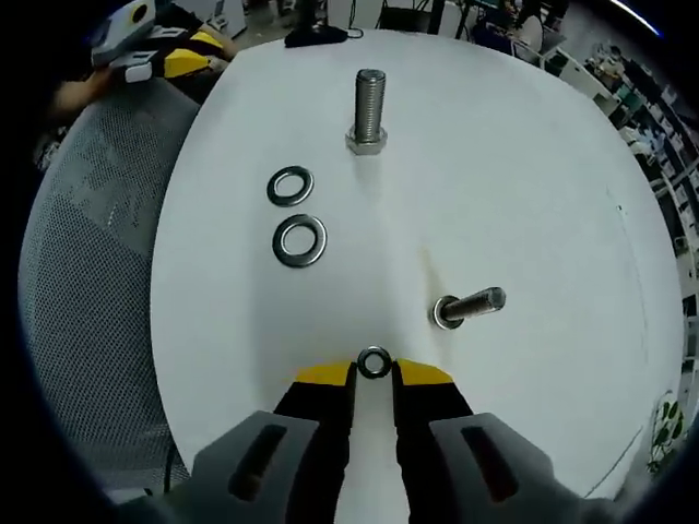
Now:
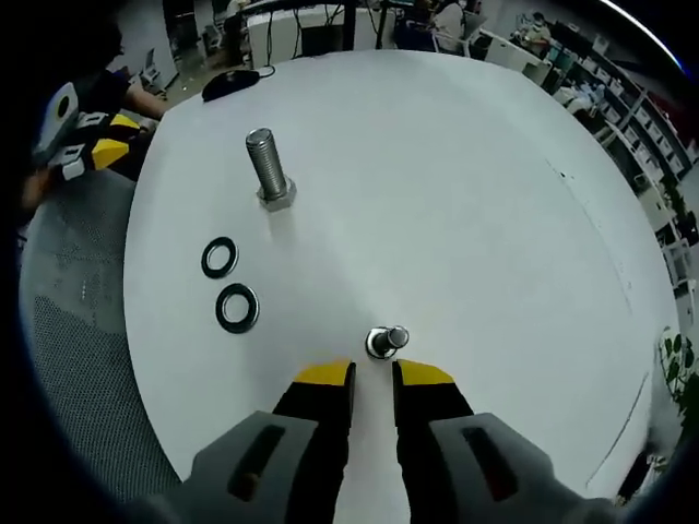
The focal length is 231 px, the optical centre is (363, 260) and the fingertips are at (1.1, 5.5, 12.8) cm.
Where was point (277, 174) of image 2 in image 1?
[376, 118]
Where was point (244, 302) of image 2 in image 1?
[309, 236]
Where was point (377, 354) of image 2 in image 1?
[442, 324]
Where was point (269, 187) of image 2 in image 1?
[363, 128]
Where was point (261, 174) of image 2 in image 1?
[360, 111]
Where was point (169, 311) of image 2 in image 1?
[215, 231]
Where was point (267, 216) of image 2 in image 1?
[352, 158]
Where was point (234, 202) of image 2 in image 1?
[316, 138]
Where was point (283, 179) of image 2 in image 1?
[378, 125]
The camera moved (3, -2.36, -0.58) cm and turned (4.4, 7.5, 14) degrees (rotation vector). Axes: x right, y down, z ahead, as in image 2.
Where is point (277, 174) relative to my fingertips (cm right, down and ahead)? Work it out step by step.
Match in image 1: (376, 118)
Lens distortion: too large to triangulate
Estimated depth ≈ 15.3 cm
Right of the camera ≈ -6.3 cm
Down from the camera ≈ -6.4 cm
From the fingertips = (right, down, depth) - fingertips = (-6.3, -6.4, 15.3) - (1.1, 5.5, 12.8) = (-7.4, -11.9, 2.5) cm
Would closing now pinch that exact spot? no
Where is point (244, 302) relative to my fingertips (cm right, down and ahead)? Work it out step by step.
Match in image 1: (309, 236)
Lens distortion: too large to triangulate
Estimated depth ≈ 14.6 cm
Right of the camera ≈ -8.4 cm
Down from the camera ≈ 2.9 cm
From the fingertips = (right, down, depth) - fingertips = (-8.4, 2.9, 14.6) - (1.1, 5.5, 12.8) = (-9.5, -2.6, 1.8) cm
Would closing now pinch that exact spot? no
